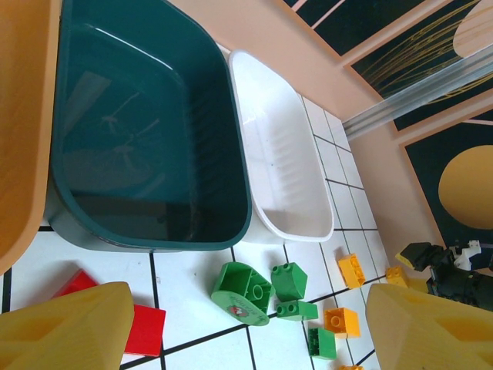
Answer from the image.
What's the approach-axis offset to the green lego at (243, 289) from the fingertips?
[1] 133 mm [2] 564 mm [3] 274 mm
[1] 133 mm

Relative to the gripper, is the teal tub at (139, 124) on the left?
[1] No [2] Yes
[2] Yes

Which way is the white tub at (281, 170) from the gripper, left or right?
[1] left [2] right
[2] right

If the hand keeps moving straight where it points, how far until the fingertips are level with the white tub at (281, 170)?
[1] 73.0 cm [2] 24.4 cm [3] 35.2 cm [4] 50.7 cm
[3] 35.2 cm

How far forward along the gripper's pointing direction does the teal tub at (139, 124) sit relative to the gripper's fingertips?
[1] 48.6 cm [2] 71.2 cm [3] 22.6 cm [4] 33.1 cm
[3] 22.6 cm

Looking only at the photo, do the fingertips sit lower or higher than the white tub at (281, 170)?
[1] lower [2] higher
[1] lower

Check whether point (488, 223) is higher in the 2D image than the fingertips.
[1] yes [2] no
[1] yes

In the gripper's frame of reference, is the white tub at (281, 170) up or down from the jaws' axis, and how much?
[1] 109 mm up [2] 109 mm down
[2] 109 mm down

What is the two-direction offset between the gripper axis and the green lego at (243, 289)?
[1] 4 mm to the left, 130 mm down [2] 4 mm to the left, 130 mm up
[1] 4 mm to the left, 130 mm down

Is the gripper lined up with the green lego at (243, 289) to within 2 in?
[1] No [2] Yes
[1] No

